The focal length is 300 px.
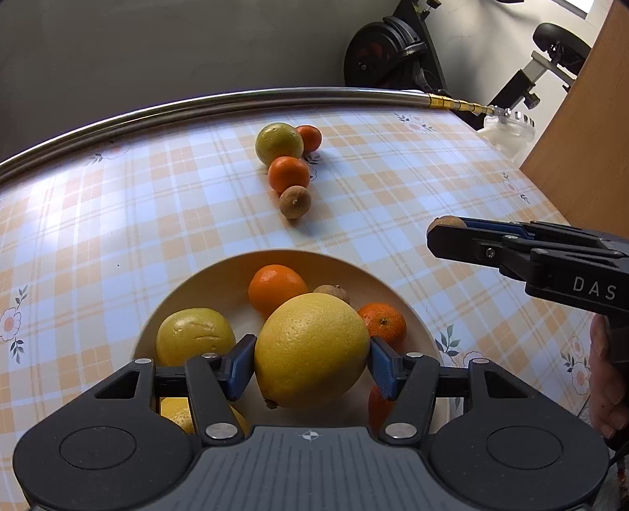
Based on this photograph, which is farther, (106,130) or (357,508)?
(106,130)

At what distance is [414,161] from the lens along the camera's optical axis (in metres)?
0.37

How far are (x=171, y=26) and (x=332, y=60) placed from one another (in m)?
0.80

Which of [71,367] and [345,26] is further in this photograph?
[345,26]

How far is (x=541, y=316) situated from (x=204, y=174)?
0.38 m

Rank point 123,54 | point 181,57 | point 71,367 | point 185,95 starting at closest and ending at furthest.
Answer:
point 71,367, point 123,54, point 181,57, point 185,95

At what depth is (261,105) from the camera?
1.227ft

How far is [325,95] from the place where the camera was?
1.337ft

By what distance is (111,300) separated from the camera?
191 mm

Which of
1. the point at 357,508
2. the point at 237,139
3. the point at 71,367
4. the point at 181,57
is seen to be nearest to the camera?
the point at 357,508

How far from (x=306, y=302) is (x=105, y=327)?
15.8cm

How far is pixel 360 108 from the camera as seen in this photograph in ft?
1.43

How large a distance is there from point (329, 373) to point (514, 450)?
7.8 centimetres

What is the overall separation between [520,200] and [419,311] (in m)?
0.30

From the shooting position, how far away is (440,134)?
1.437ft

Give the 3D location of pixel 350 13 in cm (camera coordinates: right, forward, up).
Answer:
(17.7, 112.1, 117.1)

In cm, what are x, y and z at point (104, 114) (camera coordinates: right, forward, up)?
(-92.5, 100.4, 63.9)

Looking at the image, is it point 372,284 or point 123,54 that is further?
point 123,54

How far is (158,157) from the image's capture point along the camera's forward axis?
0.961 feet

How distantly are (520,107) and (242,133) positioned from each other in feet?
3.04

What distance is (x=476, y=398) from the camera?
6.8 cm

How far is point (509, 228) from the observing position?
0.16 metres

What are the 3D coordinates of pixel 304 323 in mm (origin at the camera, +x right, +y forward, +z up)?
(-4, 121, -27)
